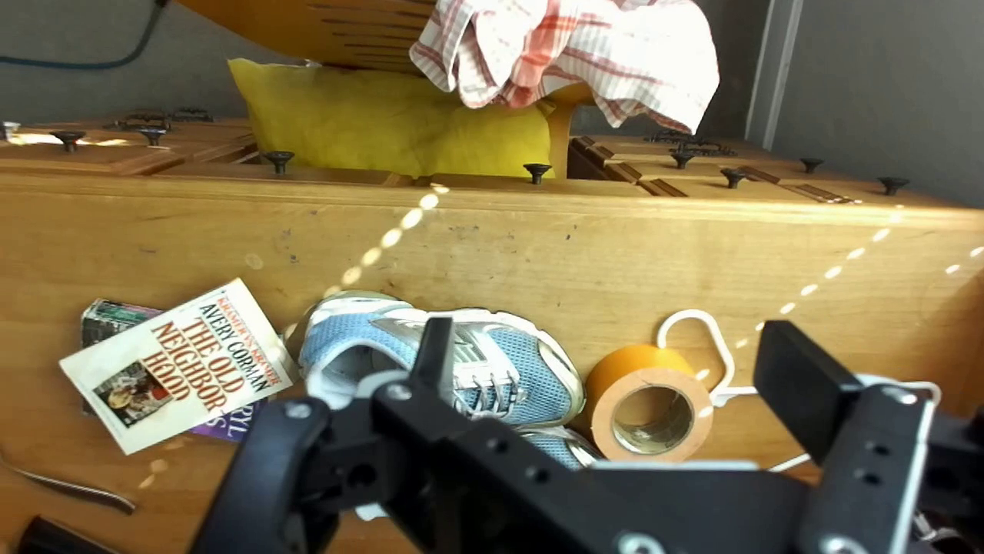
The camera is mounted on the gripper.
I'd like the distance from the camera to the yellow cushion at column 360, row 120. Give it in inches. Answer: 28.3 inches
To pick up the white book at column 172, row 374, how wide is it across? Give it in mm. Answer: 107 millimetres
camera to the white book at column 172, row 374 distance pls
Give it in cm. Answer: 50.7 centimetres
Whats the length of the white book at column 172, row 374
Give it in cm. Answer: 18.3 centimetres
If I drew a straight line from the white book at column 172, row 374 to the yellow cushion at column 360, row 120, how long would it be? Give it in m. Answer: 0.376 metres
